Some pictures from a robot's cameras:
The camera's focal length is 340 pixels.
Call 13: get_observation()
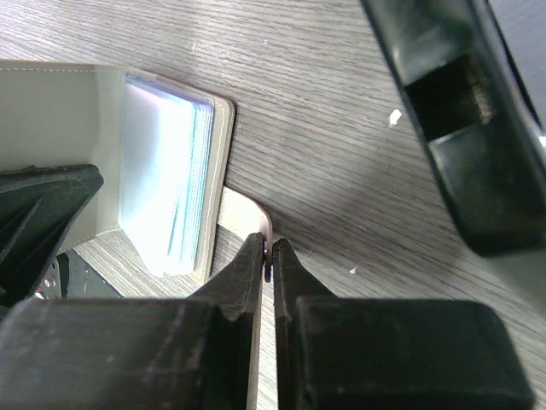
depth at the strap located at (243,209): 161 mm
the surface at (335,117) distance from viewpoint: 125 mm
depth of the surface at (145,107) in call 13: 164 mm
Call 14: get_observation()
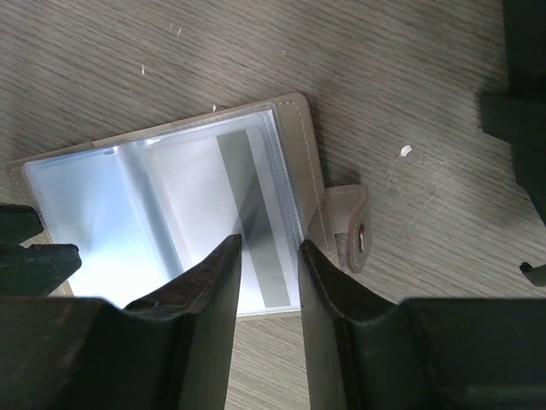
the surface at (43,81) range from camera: 151 mm
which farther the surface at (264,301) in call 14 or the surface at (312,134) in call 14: the surface at (264,301) in call 14
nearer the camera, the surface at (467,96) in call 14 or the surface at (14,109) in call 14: the surface at (467,96) in call 14
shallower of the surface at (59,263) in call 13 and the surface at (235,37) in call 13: the surface at (235,37) in call 13
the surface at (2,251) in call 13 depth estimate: 141 mm
